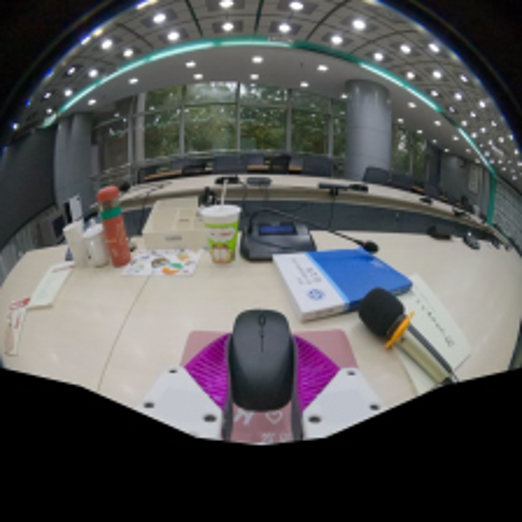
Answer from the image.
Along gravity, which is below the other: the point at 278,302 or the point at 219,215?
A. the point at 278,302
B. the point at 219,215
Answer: A. the point at 278,302
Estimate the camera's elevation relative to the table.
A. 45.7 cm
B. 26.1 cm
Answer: B. 26.1 cm
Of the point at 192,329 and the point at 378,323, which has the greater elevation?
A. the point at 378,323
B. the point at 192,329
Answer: A. the point at 378,323
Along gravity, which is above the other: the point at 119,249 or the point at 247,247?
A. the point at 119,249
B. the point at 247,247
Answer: A. the point at 119,249
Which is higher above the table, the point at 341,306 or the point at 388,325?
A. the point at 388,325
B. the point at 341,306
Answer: A. the point at 388,325
